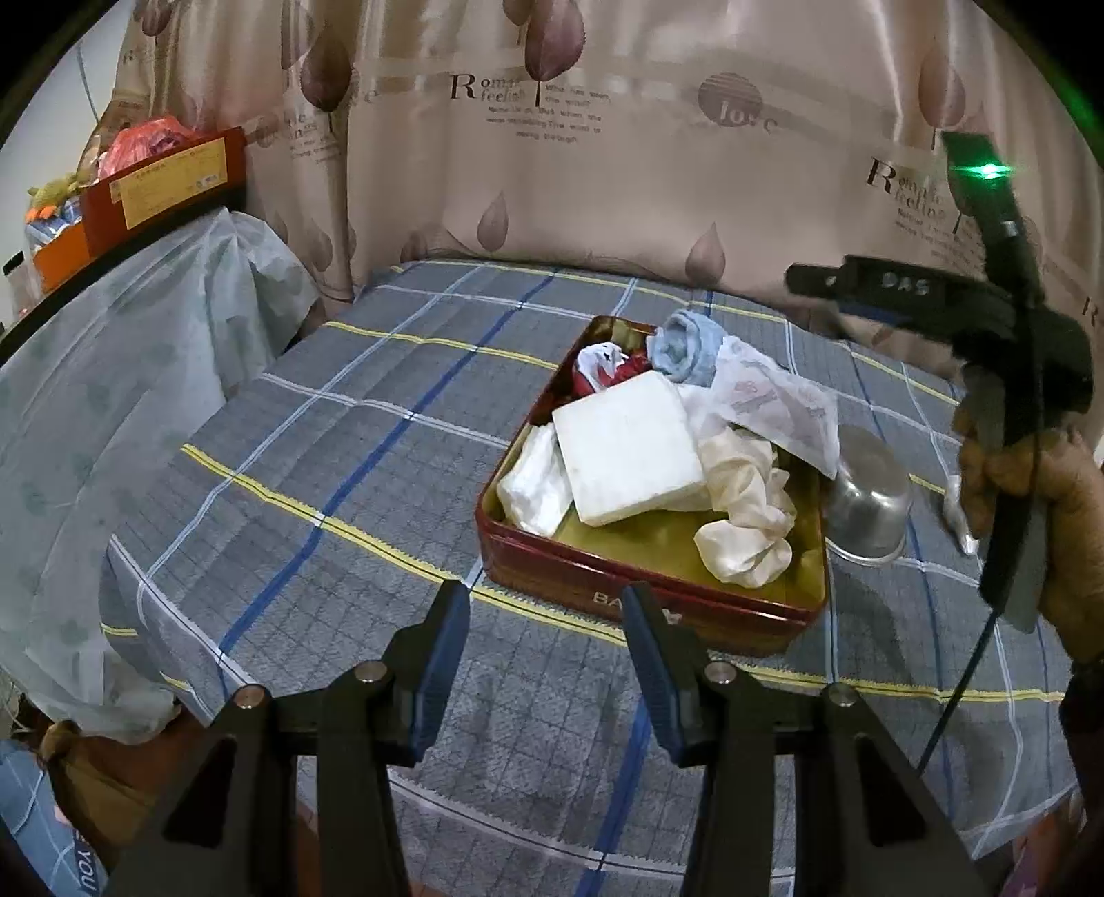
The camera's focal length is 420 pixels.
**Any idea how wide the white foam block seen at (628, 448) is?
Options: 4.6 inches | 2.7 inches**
2.7 inches

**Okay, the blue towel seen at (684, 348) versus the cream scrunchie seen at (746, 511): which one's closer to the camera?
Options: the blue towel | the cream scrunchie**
the cream scrunchie

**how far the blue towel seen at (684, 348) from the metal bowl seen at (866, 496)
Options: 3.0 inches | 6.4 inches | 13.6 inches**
6.4 inches

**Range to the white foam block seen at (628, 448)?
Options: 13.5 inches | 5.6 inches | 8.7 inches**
8.7 inches

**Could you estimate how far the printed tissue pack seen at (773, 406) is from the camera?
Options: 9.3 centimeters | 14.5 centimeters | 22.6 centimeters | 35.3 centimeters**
22.6 centimeters

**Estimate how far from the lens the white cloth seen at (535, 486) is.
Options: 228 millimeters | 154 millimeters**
228 millimeters

